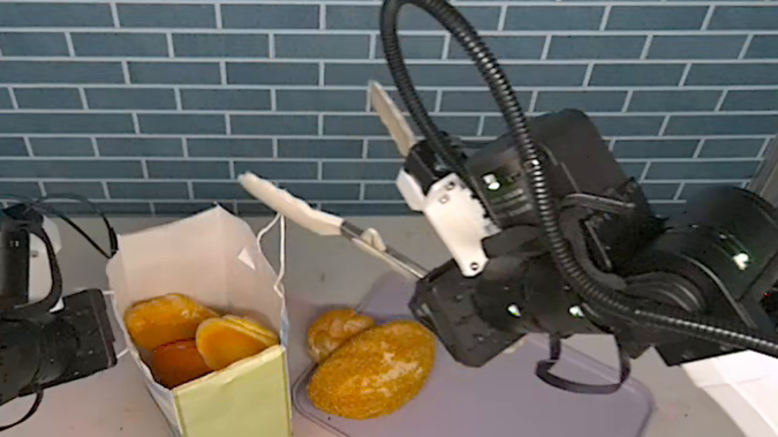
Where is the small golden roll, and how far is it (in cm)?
(327, 332), 104.4 cm
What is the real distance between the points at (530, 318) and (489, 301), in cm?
3.3
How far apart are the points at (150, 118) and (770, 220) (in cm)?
87.6
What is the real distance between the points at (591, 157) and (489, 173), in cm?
5.4
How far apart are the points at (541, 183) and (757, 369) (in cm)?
13.6
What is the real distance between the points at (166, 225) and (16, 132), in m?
0.432
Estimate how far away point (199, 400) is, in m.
0.750
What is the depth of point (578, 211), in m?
0.445
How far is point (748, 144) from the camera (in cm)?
118.8
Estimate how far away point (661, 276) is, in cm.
40.8
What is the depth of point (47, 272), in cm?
64.0
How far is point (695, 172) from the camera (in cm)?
122.3
